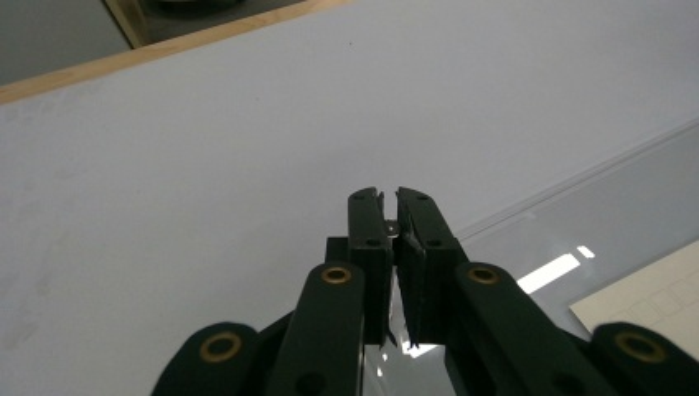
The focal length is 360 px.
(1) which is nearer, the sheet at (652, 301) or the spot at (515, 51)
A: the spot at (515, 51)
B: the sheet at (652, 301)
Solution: B
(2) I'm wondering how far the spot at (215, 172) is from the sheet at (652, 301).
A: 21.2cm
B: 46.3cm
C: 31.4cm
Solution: A
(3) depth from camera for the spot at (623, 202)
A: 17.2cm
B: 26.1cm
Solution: A
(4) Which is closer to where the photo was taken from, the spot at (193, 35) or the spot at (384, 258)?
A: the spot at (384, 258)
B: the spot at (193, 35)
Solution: A
